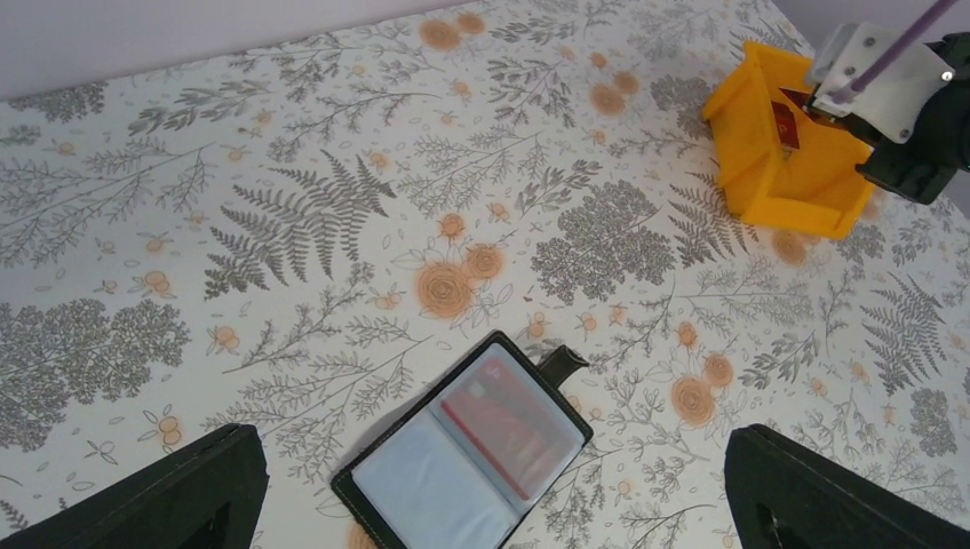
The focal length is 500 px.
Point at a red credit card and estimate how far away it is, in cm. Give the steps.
Position in the image: (493, 406)
Edge pixels: (469, 376), (555, 473)
Span in the image = √((555 - 469)² + (473 - 376)²) = 130 px
Real span ≈ 8.8 cm
Distance = focal length × real span / span in the image = 500 × 8.8 / 130 = 33.8 cm
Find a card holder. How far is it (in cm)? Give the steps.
Position in the image: (443, 485)
Edge pixels: (426, 394), (531, 508)
Span in the image = √((531 - 426)² + (508 - 394)²) = 155 px
Real span ≈ 10.1 cm
Distance = focal length × real span / span in the image = 500 × 10.1 / 155 = 32.6 cm
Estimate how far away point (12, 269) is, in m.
0.304
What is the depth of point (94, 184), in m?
0.336
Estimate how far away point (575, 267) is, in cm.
41.9
